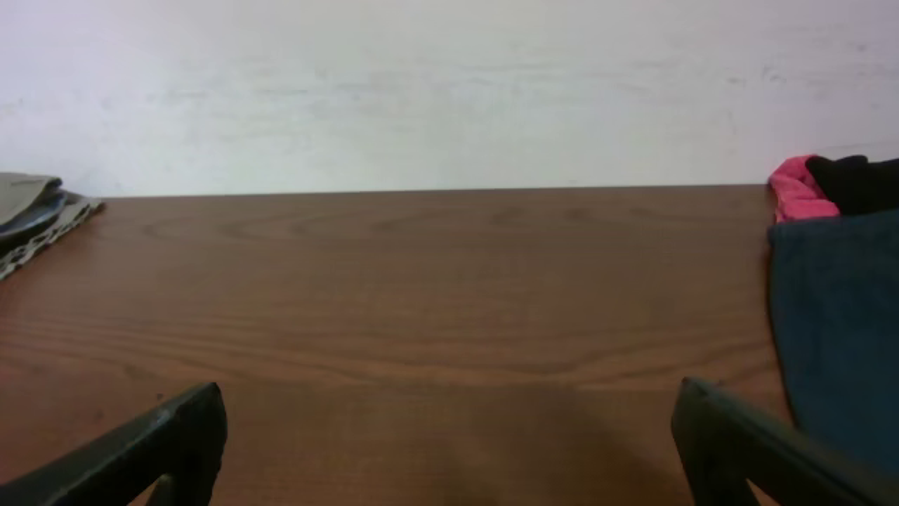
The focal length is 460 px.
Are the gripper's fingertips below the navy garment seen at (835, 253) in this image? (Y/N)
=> Y.
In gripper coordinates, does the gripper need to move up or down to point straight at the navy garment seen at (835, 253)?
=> down
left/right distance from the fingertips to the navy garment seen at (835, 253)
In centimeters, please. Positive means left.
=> -32
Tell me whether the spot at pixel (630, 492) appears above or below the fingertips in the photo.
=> Below.
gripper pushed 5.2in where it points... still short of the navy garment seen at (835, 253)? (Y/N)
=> Y.
